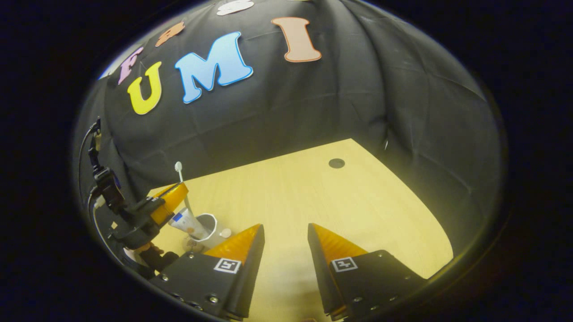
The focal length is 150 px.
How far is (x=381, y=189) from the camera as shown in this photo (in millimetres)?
311

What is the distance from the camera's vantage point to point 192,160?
591mm

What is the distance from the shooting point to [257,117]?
0.496 meters

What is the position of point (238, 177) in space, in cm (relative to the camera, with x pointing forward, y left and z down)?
(49.3, 15.4, 0.8)

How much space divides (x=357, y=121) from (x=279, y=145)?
0.355 meters

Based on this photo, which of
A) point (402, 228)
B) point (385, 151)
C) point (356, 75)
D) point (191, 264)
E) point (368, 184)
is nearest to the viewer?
point (191, 264)

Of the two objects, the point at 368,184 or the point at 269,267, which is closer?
the point at 269,267

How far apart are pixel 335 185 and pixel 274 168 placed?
21.3 cm

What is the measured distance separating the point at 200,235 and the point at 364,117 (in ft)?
2.310

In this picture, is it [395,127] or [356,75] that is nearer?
[356,75]

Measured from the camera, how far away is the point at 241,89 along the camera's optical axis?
420 millimetres

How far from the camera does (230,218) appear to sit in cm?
34.6

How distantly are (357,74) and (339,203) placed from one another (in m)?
0.550

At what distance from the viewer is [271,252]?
0.251 metres

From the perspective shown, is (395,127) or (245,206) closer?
(245,206)

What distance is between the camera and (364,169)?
1.272 ft

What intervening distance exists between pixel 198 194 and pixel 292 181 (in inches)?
12.89

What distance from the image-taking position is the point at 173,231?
31.6 cm

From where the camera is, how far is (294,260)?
23.0 centimetres

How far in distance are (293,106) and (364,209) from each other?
444 mm

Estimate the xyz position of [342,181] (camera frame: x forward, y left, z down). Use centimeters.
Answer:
(37.1, -15.8, 2.0)

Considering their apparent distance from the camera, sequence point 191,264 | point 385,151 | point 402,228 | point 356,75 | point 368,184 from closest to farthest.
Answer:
point 191,264 → point 402,228 → point 368,184 → point 356,75 → point 385,151

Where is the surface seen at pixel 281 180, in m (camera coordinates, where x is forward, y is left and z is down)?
(0.429, 0.003, 0.018)
